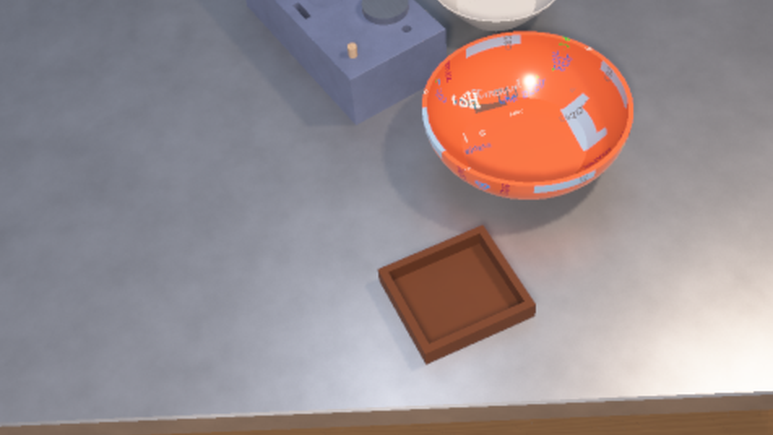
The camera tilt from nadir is 36 deg.
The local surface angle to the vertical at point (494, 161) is 90 deg.
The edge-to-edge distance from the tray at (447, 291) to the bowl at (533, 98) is 2.8 centimeters.
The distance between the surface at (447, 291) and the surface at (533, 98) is 23.4 centimeters.
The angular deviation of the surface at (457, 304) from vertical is 90 deg.
